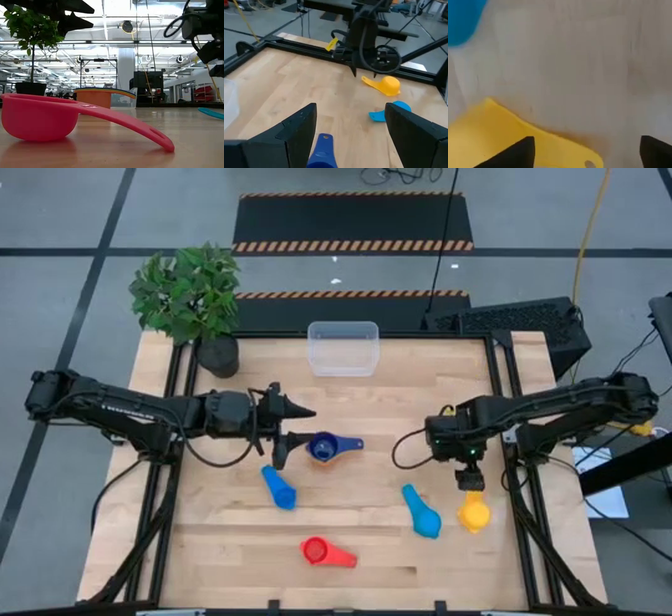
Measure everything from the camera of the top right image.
Prompt: what in-plane offset gets the end effector aligned with the yellow cup seen at (465, 146) in the wrist cam view
I need it in metres. Digits only. Positive means right and up.
Response: (-0.082, -0.020)

Prompt: How far does the TCP still need to travel forward to reach the level of the yellow cup seen at (465, 146), in metres? Digits only.
Response: 0.031

